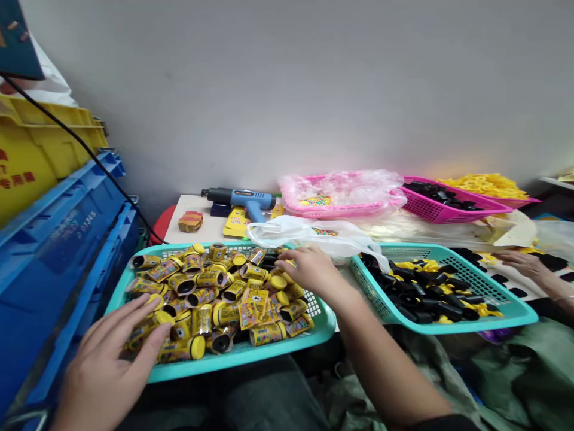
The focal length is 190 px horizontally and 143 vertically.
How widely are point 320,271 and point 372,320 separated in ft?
0.34

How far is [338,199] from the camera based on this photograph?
29.42 inches

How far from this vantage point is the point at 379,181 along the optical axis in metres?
0.69

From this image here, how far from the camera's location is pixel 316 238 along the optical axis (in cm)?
42.4

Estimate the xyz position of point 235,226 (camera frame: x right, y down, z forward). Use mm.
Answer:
(-159, 45, 556)

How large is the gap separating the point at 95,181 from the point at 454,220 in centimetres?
100.1

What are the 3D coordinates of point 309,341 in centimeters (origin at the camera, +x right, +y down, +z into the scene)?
(3.1, 25.2, 28.5)

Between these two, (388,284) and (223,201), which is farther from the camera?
(223,201)

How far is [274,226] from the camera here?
1.552ft

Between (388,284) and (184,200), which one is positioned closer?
(388,284)

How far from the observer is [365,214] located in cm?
62.1

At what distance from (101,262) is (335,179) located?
0.79 metres

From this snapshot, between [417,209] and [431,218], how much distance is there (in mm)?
55

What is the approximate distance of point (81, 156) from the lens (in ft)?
1.20

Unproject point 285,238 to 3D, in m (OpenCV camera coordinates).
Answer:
(-0.008, 0.076, 0.465)

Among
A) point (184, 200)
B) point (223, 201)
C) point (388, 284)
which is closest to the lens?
point (388, 284)

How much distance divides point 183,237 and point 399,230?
2.161 ft

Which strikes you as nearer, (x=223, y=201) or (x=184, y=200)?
(x=223, y=201)

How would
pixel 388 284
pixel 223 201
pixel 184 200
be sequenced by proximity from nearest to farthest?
pixel 388 284 < pixel 223 201 < pixel 184 200

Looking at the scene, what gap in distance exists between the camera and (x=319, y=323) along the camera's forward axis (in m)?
0.33

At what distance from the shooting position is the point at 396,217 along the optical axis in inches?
26.65

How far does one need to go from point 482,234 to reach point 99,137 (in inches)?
51.55

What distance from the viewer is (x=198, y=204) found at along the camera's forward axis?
652mm
